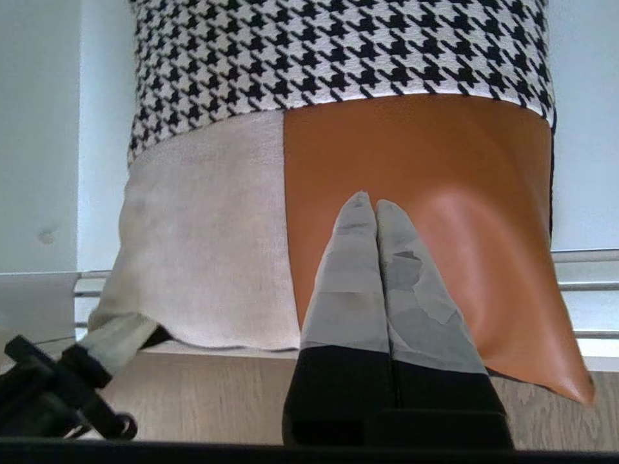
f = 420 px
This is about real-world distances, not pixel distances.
Pixel (111, 104) lies at a distance from pixel (411, 37) of about 44.6 cm.
The z-distance from the camera to pixel (17, 126) is 50.2 cm.
The segment joining pixel (298, 31) and pixel (598, 427) has a length of 44.4 cm.
